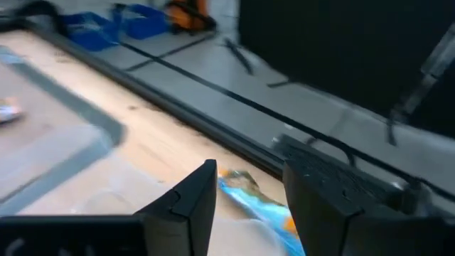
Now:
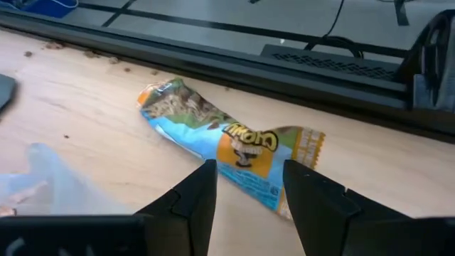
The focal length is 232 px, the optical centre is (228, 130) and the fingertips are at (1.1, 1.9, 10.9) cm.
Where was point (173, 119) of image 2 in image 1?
[247, 192]
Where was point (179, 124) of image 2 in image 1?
[253, 197]
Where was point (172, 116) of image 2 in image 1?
[246, 190]
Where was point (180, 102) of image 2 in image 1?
[250, 184]
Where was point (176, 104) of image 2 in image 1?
[248, 184]
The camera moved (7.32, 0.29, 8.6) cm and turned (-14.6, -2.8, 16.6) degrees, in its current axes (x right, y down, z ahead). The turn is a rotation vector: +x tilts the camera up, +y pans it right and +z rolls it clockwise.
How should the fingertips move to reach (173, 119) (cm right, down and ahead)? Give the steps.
In image 1: (247, 192)
Lens distortion: small
Without the rotation = (247, 192) rotated by (14.6, 2.8, -16.6) degrees = (266, 123)
Shift in x = 266 - 173 = 93 px
Pixels from centre = 266 - 228 = 38 px
Depth = (focal length · move right - pixels from centre · move ahead) / shift = (232 · 7.32 - 38 · 8.6) / 93 = (1698.24 - 326.8) / 93 = 1371.44 / 93 = 14.7 cm
Right of the camera = (x - centre x) · depth / focal length = (173 - 228) · 14.7 / 232 = -3.5 cm
Down from the camera = (y - centre y) · depth / focal length = (119 - 130) · 14.7 / 232 = -0.7 cm
From the fingertips = (right, down, depth) - fingertips = (-3.5, -0.7, 14.7) - (1.1, 1.9, 10.9) = (-4.6, -2.6, 3.8) cm
Between the fingers? no
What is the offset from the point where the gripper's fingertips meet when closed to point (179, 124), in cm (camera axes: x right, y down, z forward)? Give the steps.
In image 1: (253, 197)
Lens distortion: small
Without the rotation = (253, 197) rotated by (14.6, 2.8, -16.6) degrees = (273, 126)
Shift in x = 273 - 179 = 94 px
Pixels from centre = 273 - 228 = 45 px
Depth = (focal length · move right - pixels from centre · move ahead) / shift = (232 · 7.32 - 45 · 8.6) / 94 = (1698.24 - 387) / 94 = 1311.24 / 94 = 13.9 cm
Right of the camera = (x - centre x) · depth / focal length = (179 - 228) · 13.9 / 232 = -2.9 cm
Down from the camera = (y - centre y) · depth / focal length = (124 - 130) · 13.9 / 232 = -0.4 cm
From the fingertips = (right, down, depth) - fingertips = (-2.9, -0.4, 13.9) - (1.1, 1.9, 10.9) = (-4.0, -2.3, 3.0) cm
Between the fingers? no
